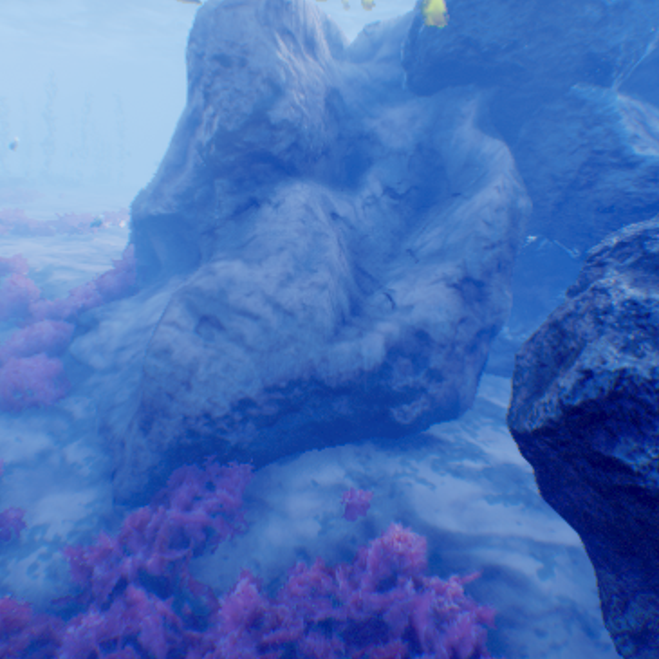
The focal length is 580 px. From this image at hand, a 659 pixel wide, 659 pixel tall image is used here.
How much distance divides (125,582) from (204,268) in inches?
168

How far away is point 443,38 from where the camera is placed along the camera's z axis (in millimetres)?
9814

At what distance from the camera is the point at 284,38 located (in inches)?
379

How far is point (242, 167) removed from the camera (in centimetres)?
961

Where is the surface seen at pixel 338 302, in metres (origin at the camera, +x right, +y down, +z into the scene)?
(0.13, -0.47, 8.86)

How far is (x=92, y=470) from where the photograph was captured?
8.81m

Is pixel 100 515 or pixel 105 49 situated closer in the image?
pixel 100 515

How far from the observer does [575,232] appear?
10.6 meters

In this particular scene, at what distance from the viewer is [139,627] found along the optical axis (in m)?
6.73

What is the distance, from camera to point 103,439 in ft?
30.2

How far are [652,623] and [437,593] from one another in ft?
7.86

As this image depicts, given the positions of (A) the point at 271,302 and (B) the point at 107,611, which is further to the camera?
(A) the point at 271,302

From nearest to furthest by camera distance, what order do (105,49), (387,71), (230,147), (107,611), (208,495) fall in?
(107,611), (208,495), (230,147), (387,71), (105,49)

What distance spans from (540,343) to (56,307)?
396 inches

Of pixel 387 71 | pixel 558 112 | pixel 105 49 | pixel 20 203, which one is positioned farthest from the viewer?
pixel 105 49

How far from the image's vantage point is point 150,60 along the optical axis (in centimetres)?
5770

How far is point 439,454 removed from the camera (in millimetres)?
8894

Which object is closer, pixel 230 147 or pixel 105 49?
pixel 230 147

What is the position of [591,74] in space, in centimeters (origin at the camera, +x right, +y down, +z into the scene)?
(473, -463, 992)

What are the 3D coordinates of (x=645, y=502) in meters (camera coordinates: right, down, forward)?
(2.16, 1.14, 4.26)

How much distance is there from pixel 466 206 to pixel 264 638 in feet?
22.1

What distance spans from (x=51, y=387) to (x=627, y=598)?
28.2ft

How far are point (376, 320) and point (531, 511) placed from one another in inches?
128
